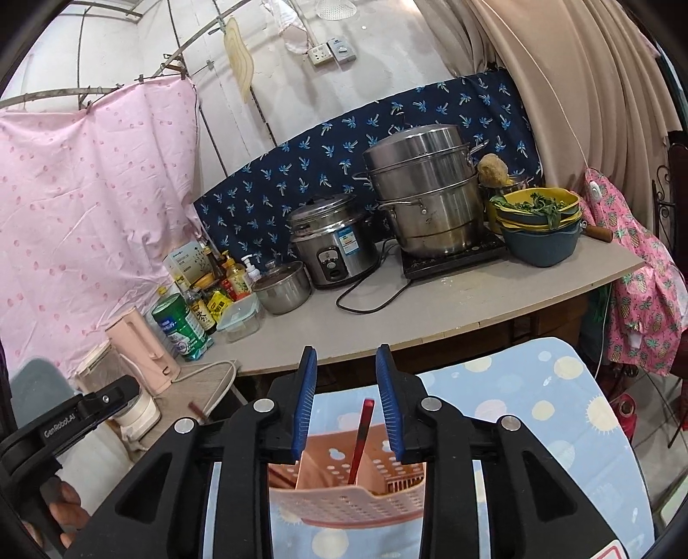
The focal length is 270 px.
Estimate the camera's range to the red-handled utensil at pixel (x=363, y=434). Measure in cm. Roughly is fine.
From the lens, the red-handled utensil at pixel (x=363, y=434) is about 19 cm away.
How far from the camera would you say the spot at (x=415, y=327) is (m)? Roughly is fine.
The camera is separated from the spot at (x=415, y=327) by 0.53 m.
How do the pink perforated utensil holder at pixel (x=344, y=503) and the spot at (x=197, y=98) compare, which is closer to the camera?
Of the pink perforated utensil holder at pixel (x=344, y=503) and the spot at (x=197, y=98), the shallower in depth is the pink perforated utensil holder at pixel (x=344, y=503).
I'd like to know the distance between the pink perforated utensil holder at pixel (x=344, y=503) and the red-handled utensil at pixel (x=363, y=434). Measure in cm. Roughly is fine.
The Euclidean distance from the pink perforated utensil holder at pixel (x=344, y=503) to the red-handled utensil at pixel (x=363, y=434) measures 9 cm.
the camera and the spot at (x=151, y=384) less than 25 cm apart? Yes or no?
no
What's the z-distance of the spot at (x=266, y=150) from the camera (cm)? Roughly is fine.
Looking through the camera, the spot at (x=266, y=150) is about 102 cm away.
